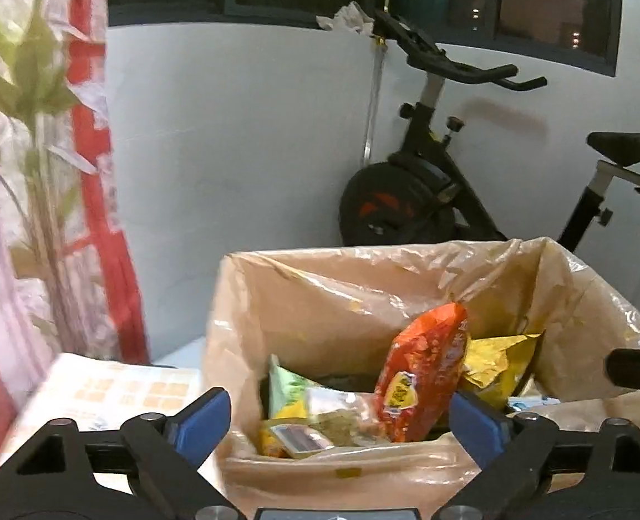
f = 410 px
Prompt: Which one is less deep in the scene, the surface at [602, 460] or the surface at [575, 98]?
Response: The surface at [602, 460]

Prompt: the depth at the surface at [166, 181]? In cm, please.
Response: 103.6 cm

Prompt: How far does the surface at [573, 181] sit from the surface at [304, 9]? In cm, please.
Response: 110.8 cm

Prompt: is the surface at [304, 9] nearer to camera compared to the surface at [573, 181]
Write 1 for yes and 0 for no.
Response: 0

